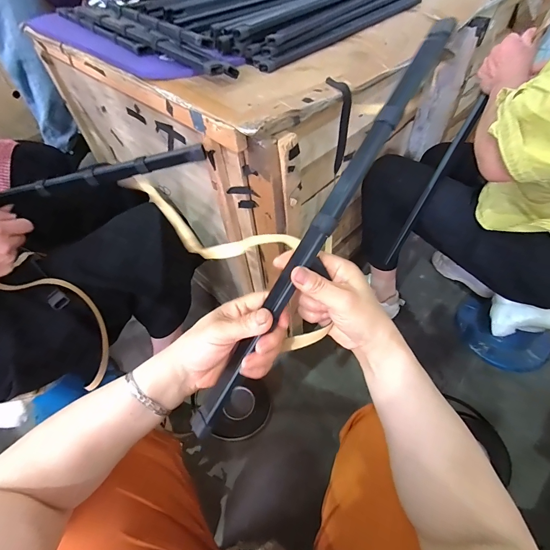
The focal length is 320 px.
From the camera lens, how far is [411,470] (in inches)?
11.00

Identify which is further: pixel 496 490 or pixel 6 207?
pixel 6 207

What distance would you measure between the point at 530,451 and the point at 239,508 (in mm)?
627

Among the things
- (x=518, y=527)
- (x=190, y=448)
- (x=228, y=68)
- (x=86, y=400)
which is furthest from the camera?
(x=190, y=448)

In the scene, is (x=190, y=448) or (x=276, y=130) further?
(x=190, y=448)

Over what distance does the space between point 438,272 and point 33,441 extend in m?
1.054

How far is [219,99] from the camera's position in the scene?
0.420 m

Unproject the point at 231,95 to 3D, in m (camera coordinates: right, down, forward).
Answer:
(-0.057, -0.238, 0.421)

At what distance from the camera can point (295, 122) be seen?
16.50 inches

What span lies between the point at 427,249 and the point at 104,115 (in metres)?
1.000

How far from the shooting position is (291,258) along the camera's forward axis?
0.994 feet

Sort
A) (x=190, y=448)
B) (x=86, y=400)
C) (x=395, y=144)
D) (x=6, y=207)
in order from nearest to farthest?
1. (x=86, y=400)
2. (x=6, y=207)
3. (x=190, y=448)
4. (x=395, y=144)

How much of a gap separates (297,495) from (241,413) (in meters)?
0.208

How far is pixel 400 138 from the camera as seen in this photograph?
0.888 meters

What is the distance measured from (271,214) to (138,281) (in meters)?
0.264

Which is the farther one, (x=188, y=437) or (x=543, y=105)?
(x=188, y=437)

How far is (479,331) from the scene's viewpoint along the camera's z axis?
2.789 feet

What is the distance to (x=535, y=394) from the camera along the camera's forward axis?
29.76 inches

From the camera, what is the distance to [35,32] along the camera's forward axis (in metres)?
0.717

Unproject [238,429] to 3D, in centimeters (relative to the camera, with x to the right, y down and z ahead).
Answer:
(-8.7, 36.9, 75.8)

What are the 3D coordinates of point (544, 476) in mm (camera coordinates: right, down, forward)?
(553, 412, 652)

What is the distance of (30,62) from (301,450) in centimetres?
159.3

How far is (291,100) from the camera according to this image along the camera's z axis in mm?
420
